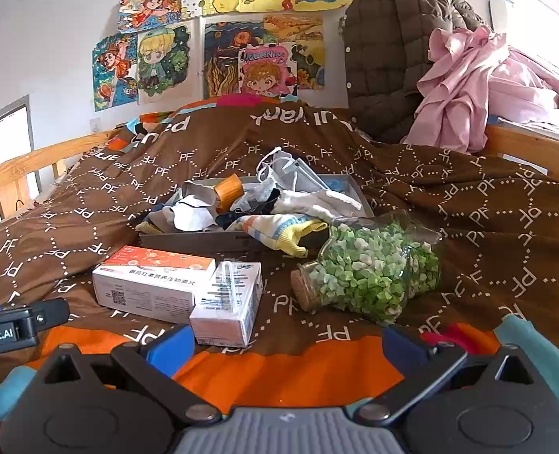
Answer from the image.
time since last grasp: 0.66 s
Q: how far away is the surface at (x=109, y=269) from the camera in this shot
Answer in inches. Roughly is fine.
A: 11 inches
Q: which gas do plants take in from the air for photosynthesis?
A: carbon dioxide
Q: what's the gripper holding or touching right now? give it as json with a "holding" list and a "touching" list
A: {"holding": [], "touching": []}
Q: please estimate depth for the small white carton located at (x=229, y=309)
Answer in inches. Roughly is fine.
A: 11 inches
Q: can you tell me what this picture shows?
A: a bed with a patterned brown cover holding a shallow bin of cloth items, two cartons and a clear container of green pieces, with colourful cartoon posters on the wall behind and black gripper parts in front.
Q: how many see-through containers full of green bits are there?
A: just one
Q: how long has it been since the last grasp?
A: 0.66 s
